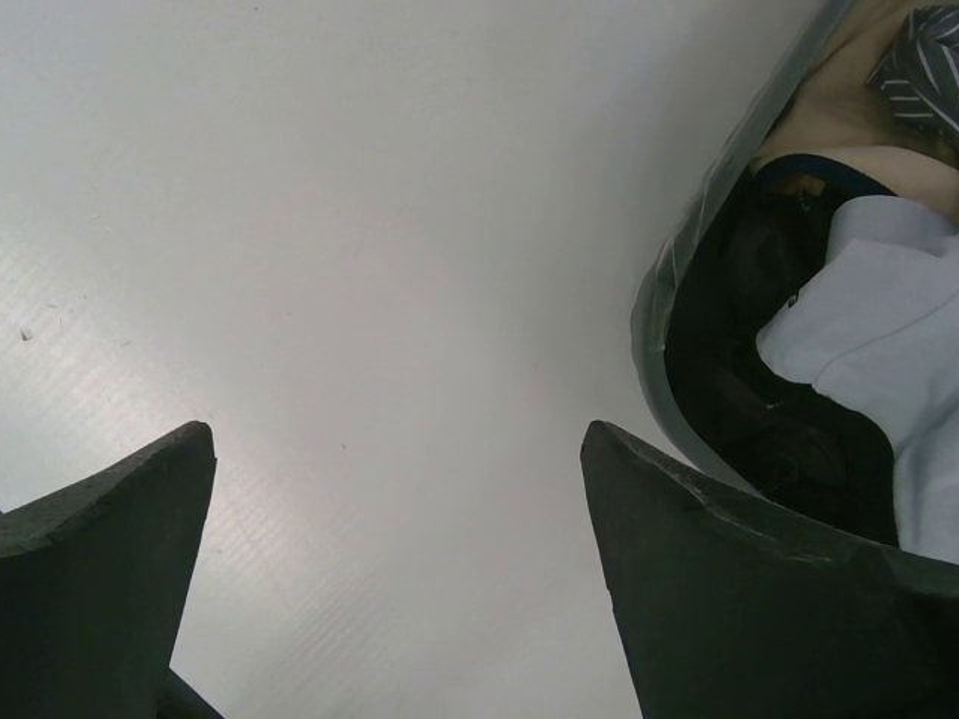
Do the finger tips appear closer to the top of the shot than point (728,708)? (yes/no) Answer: Yes
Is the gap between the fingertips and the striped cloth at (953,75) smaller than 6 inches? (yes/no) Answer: No
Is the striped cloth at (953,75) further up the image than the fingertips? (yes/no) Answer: Yes
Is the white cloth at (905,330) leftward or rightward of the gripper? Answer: Right
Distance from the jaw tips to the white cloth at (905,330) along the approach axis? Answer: About 5.4 centimeters
